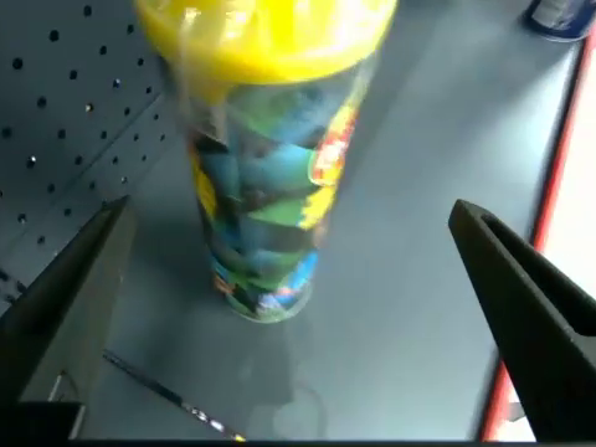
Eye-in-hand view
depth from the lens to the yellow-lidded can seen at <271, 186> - 14.7 centimeters.
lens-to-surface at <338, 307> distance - 27.6 centimeters.
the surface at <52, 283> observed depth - 8.6 centimeters.
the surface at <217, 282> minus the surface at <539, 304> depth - 15.3 centimeters.
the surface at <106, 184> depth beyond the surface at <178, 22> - 18.9 centimeters.
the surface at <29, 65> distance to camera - 20.2 centimeters.
